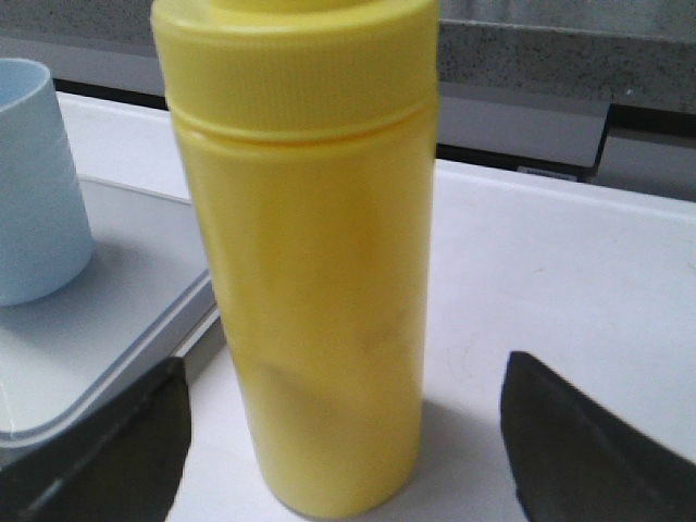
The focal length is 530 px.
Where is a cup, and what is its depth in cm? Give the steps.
Pixel: (47, 245)
Endpoints: (46, 67), (46, 294)
Size in the image = 294 − 67 = 227 px
Physical size ≈ 9.2 cm
Depth = focal length × physical size ÷ size in the image = 530 × 9.2 ÷ 227 = 21.5 cm
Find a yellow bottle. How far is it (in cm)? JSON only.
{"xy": [302, 100], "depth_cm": 9.6}
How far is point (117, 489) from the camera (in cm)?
7.9
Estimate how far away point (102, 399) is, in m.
0.196
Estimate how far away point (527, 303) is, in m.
0.270
